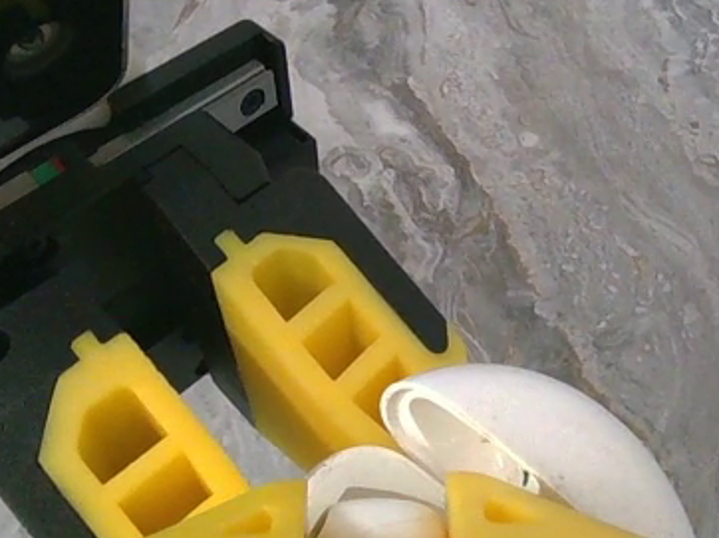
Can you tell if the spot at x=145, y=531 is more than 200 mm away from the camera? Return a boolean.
false
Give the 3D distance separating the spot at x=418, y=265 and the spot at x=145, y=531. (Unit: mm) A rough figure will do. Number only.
282
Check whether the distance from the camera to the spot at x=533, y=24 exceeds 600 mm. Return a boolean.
false
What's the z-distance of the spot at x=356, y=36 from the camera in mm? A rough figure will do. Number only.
481
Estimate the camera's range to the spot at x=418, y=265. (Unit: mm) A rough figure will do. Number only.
383
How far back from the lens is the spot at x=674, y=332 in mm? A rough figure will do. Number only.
340
